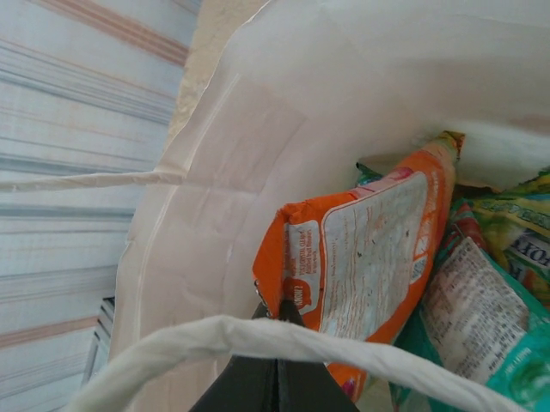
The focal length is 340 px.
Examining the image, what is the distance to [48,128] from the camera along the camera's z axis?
47.8 centimetres

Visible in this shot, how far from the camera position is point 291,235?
0.333ft

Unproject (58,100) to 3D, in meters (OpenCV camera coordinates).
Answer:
(-0.303, -0.146, 0.475)

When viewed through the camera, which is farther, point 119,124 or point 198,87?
point 119,124

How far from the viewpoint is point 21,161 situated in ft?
1.543

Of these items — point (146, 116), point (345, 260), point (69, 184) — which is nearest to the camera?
point (345, 260)

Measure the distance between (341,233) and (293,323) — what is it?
0.043 m

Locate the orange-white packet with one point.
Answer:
(369, 249)

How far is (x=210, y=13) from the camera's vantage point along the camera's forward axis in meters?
0.490

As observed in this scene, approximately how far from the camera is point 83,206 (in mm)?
558

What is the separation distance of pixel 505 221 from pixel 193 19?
1.878 feet

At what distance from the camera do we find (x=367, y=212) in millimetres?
128

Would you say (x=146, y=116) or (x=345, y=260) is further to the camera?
(x=146, y=116)

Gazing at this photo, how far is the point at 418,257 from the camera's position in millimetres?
162

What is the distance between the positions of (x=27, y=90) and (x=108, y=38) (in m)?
0.134

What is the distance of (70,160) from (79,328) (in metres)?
0.332

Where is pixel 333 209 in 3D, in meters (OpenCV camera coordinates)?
(0.020, 0.002, 0.113)

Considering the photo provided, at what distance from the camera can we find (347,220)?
0.119m
